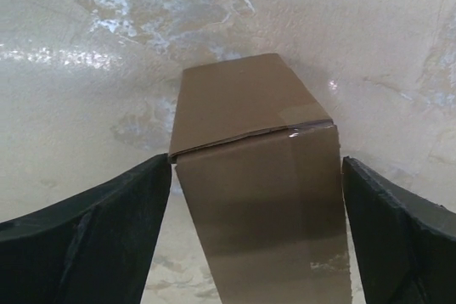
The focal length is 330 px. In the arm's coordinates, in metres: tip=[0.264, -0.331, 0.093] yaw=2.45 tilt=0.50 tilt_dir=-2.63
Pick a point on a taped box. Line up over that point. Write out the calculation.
Taped box: at (255, 149)
Going straight down, the gripper lands at: (256, 163)
Error right in the image ≈ -0.004 m
Error up in the image ≈ 0.021 m
Image right, in the arm's axes = (cos(yaw), sin(yaw)) = (cos(2.45), sin(2.45)) = (-0.770, 0.638)
Image up, in the arm's axes = (-sin(yaw), cos(yaw)) = (-0.638, -0.770)
Move = error right × image right + error up × image up = -0.004 × (-0.770, 0.638) + 0.021 × (-0.638, -0.770) = (-0.010, -0.019) m
Target = tip + move = (0.264, -0.331) + (-0.010, -0.019) = (0.254, -0.350) m
Distance to move = √((-0.010)² + (-0.019)²) = 0.021 m
Lined up before moving (within 0.02 m)? 0.021 ≥ 0.02, so no
